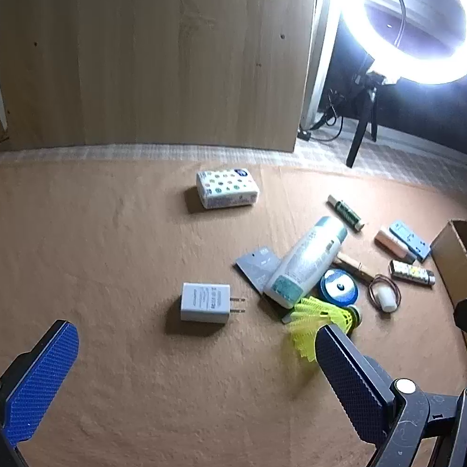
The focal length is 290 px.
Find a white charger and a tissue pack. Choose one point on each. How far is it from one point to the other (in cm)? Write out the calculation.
White charger: at (206, 302), depth: about 26.5 cm
Tissue pack: at (227, 187), depth: about 36.3 cm
Difference across the image: about 12.8 cm
Depth difference = 36.3 - 26.5 = 9.8 cm
Distance = sqrt(difference across the image^2 + depth difference^2) = sqrt(12.8^2 + 9.8^2) = 16.1 cm
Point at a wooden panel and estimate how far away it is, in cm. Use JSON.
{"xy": [150, 37], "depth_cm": 36.1}
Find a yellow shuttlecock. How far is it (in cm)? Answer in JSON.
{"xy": [331, 312], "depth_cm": 23.9}
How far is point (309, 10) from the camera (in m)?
0.319
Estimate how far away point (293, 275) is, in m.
0.286
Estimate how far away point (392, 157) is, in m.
0.522
